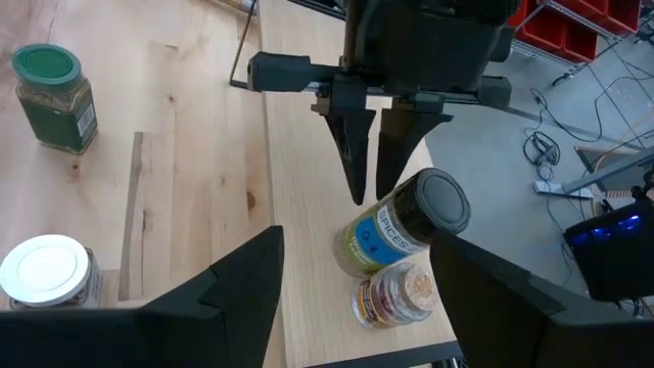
Q1. To reach the dark-lidded spice jar at column 423, row 209, does the green lid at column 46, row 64 need to go left or right, judging by the image?
A1. right

Q2. The green-lidded oregano jar at column 53, row 90 doesn't move. Which way, right or left, does the dark-lidded spice jar at column 423, row 209 need to travel in the image to reach it?
A2. left

Q3. would the green-lidded oregano jar at column 53, row 90 travel farther from the camera or closer to it on its way to the dark-lidded spice jar at column 423, row 209?
A3. closer

Q4. Would a robot that picked up the dark-lidded spice jar at column 423, row 209 and carried it to the green lid need to move it farther from the camera or closer to the camera?
A4. farther

Q5. Which vertical image direction gets the gripper lined up with the green-lidded oregano jar at column 53, row 90?
A5. up

